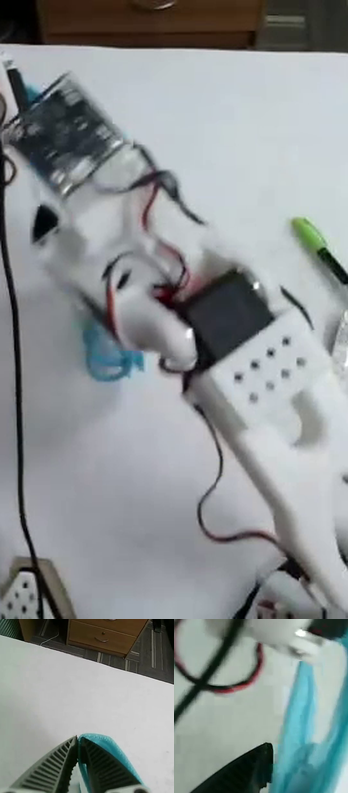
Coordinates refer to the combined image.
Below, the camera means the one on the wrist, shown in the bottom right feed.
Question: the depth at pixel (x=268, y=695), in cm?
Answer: From where the picture was taken, pixel (x=268, y=695) is about 39.1 centimeters away.

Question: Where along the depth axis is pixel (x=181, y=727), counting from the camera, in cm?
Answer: Seen from the camera, pixel (x=181, y=727) lies at a depth of 35.5 centimeters.

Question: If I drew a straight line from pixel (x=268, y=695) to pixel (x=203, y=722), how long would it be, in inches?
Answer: A straight line from pixel (x=268, y=695) to pixel (x=203, y=722) would be 3.9 inches long.

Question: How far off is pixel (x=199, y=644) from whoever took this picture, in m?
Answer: From the viewpoint of this photo, pixel (x=199, y=644) is 0.432 meters away.

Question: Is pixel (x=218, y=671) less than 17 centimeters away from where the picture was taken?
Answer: No

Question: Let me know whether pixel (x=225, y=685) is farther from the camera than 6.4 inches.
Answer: Yes

